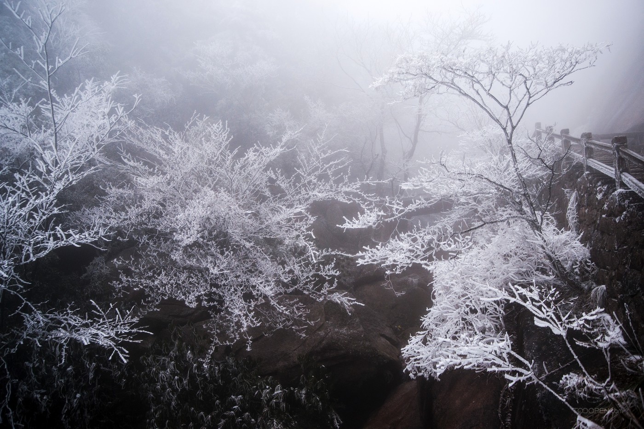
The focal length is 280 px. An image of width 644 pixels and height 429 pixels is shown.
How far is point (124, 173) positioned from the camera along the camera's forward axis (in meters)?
9.22

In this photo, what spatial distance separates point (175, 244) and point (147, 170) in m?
2.89

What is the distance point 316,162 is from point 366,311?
15.5ft

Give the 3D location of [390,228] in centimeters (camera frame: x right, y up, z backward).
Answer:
(278, -56, -1143)

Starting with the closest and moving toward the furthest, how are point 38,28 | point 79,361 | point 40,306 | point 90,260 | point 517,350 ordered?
point 517,350
point 79,361
point 40,306
point 90,260
point 38,28

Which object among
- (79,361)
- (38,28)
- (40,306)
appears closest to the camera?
(79,361)

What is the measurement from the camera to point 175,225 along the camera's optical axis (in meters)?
6.38

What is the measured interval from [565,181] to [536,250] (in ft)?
8.69

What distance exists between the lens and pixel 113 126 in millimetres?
6316

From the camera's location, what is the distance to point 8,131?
7.21 m

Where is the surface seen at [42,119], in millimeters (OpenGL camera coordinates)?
(-9926, 3360, -9945)

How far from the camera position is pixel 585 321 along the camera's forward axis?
3.82 m

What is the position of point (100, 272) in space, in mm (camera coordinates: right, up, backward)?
(-5524, -1454, -6980)

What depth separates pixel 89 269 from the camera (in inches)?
281

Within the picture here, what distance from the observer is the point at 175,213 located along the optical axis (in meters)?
6.99

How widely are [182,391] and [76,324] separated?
2248 mm

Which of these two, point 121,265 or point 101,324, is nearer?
point 101,324

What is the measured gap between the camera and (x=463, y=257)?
5473 millimetres

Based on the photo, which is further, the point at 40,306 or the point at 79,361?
the point at 40,306

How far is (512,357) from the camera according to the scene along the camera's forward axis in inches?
177

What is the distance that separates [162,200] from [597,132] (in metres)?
27.6

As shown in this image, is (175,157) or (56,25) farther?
(56,25)

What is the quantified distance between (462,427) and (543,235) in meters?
3.20
